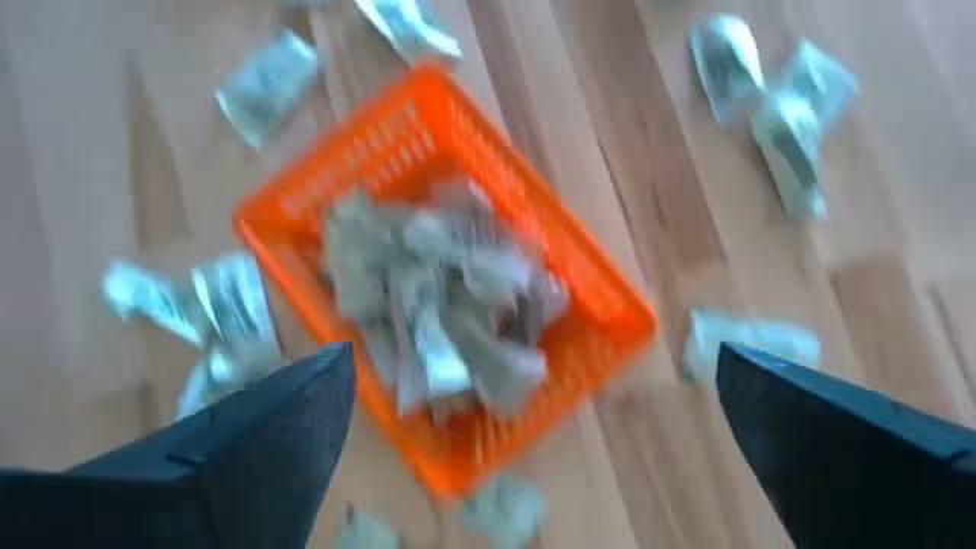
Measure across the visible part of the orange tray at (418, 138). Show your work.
True span ≈ 15.4 cm
Edge pixels: (324, 137), (558, 420)
Span in pixels = sqrt((558 - 324)^2 + (420 - 137)^2) = 367 px
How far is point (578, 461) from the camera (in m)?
0.246
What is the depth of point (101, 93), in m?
0.283
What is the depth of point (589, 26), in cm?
27.0
